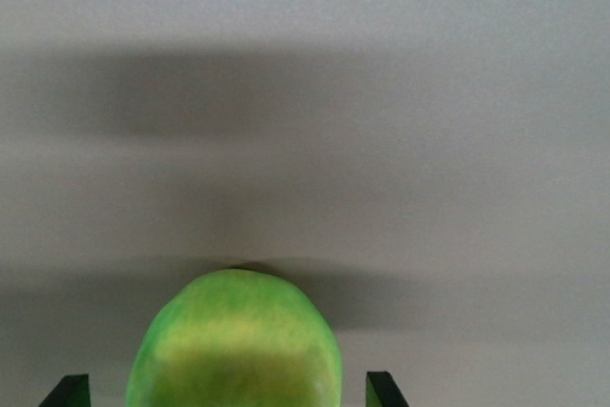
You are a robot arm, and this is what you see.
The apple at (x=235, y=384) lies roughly 0.016 m from the fingertips.
